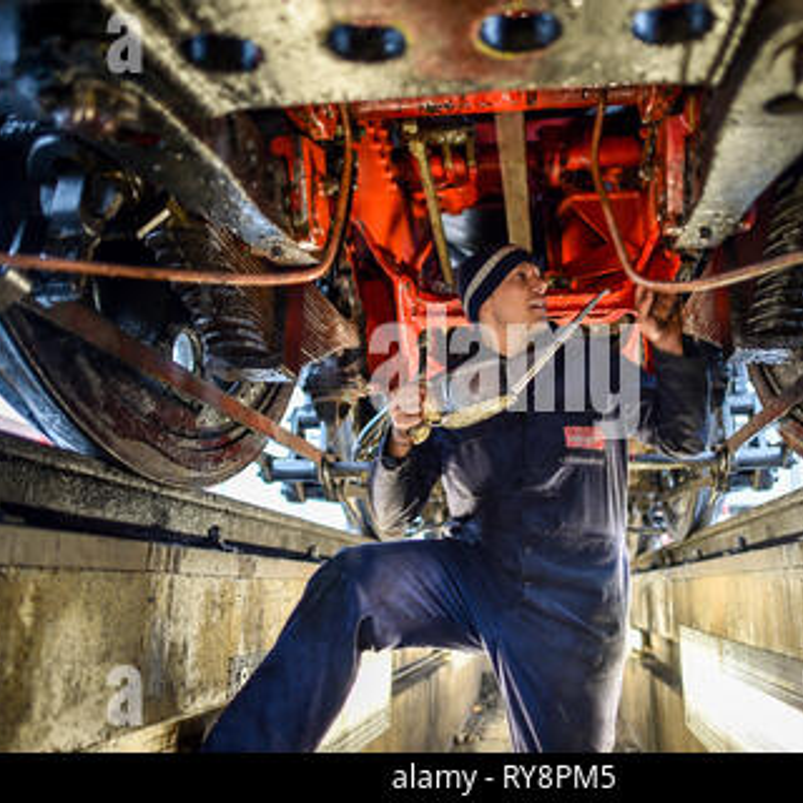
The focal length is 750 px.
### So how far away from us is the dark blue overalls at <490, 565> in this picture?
1.64 metres

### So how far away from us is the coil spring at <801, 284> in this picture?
1.47 metres

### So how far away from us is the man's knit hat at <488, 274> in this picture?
1.86 metres

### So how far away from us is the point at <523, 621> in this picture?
1.58 metres

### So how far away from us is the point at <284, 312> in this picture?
1.69 metres

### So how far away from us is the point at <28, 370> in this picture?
1.36 metres

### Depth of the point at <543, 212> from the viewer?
2.22 metres

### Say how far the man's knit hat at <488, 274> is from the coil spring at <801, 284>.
0.74 metres

